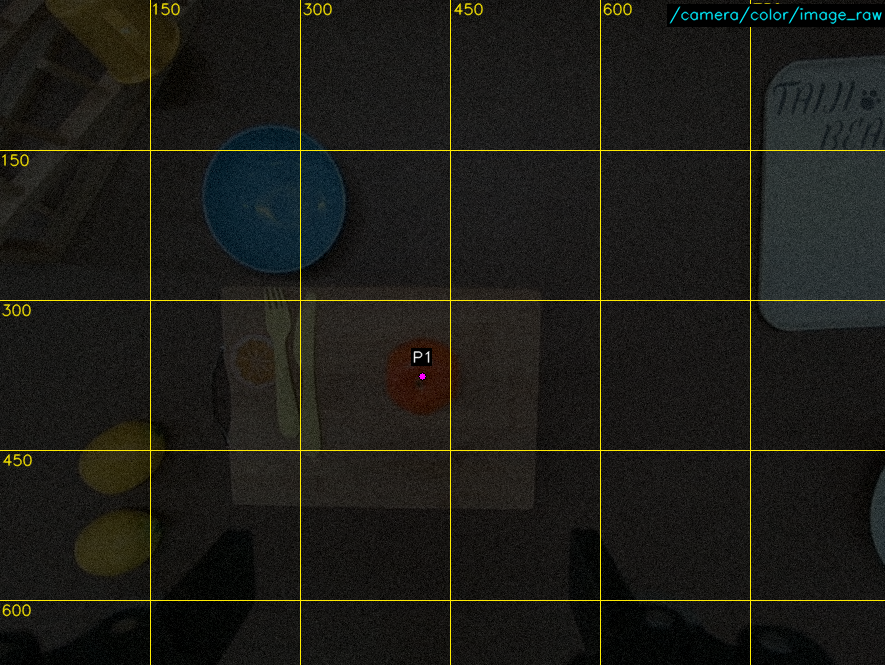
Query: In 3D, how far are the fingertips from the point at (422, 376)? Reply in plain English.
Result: Looks like 13.3 inches.
